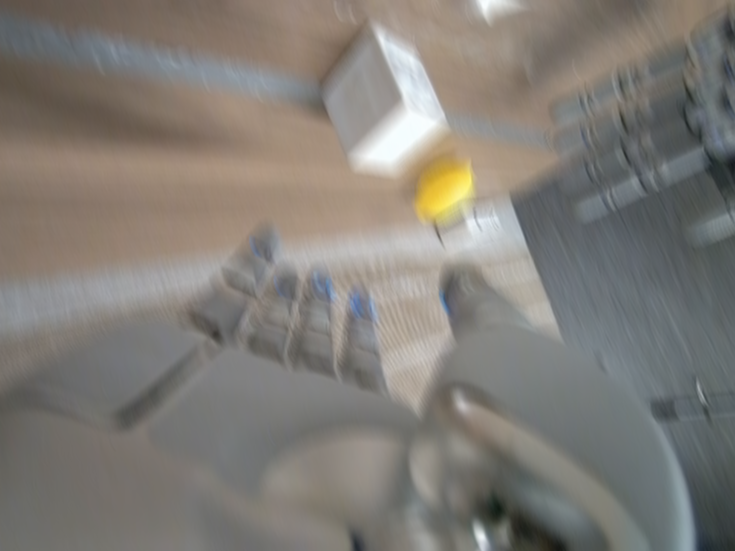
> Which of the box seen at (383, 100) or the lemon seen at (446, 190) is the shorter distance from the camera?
The box.
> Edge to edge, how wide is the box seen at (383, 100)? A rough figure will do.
69 mm.
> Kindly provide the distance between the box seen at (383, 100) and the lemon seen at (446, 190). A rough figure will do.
251 mm.
